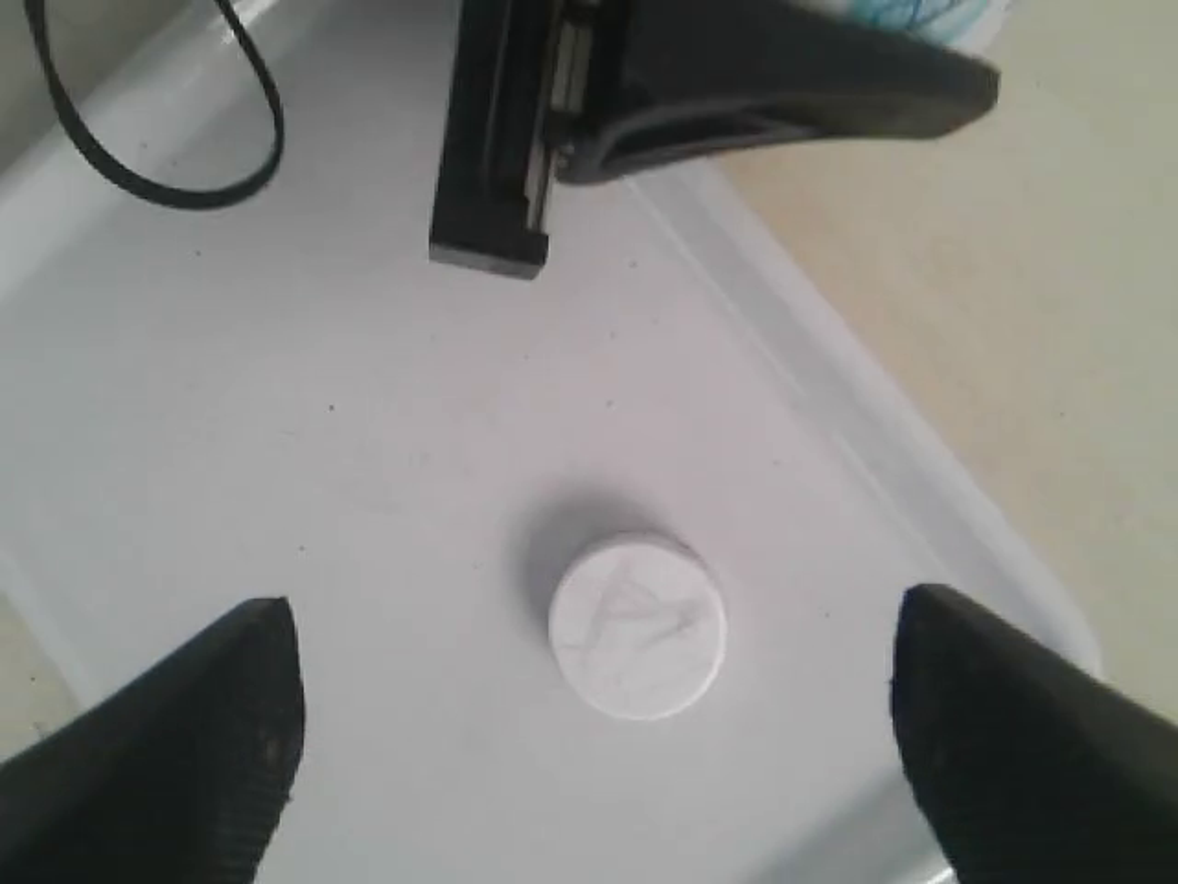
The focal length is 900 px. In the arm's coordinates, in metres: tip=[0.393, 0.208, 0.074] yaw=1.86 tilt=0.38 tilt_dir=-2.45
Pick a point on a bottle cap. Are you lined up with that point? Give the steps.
Bottle cap: at (635, 625)
Where the gripper would land: (644, 557)
Gap right in the image ~ -0.002 m
Gap up in the image ~ -0.015 m
Image right, in the arm's axes = (cos(yaw), sin(yaw)) = (cos(1.86), sin(1.86)) = (-0.285, 0.958)
Image up, in the arm's axes = (-sin(yaw), cos(yaw)) = (-0.958, -0.285)
Move = gap right * image right + gap up * image up = -0.002 * (-0.285, 0.958) + (-0.015) * (-0.958, -0.285) = (0.015, 0.002) m
Target = tip + move = (0.393, 0.208) + (0.015, 0.002) = (0.408, 0.210) m
Length of the move = sqrt(0.015**2 + 0.002**2) = 0.015 m
Lined up (within 0.02 m)? 0.015 < 0.02, so yes
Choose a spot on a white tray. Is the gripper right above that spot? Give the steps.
White tray: at (350, 461)
Where the gripper would land: (644, 557)
Gap right in the image ~ -0.073 m
Gap up in the image ~ 0.019 m
Image right, in the arm's axes = (cos(yaw), sin(yaw)) = (cos(1.86), sin(1.86)) = (-0.285, 0.958)
Image up, in the arm's axes = (-sin(yaw), cos(yaw)) = (-0.958, -0.285)
Move = gap right * image right + gap up * image up = -0.073 * (-0.285, 0.958) + 0.019 * (-0.958, -0.285) = (0.003, -0.075) m
Target = tip + move = (0.393, 0.208) + (0.003, -0.075) = (0.396, 0.133) m
Length of the move = sqrt(0.003**2 + (-0.075)**2) = 0.075 m
Lined up (within 0.02 m)? 0.075 >= 0.02, so no
